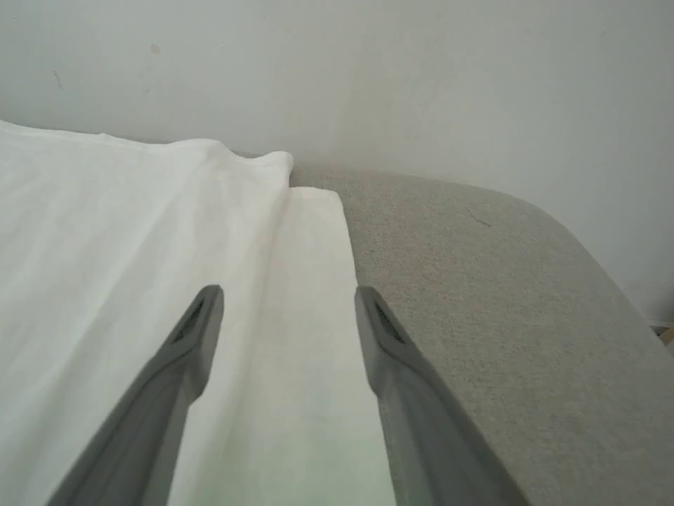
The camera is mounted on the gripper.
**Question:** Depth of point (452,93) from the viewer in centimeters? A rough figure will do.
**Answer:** 41 centimeters.

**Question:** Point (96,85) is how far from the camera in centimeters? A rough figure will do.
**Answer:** 37 centimeters.

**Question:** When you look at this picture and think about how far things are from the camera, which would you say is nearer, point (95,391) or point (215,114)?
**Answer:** Point (95,391).

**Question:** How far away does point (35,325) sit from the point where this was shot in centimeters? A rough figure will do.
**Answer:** 13 centimeters.

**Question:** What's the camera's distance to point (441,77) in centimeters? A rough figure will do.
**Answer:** 39 centimeters.

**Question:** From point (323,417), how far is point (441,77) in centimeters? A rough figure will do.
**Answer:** 38 centimeters.

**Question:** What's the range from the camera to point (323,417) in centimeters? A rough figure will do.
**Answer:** 14 centimeters.

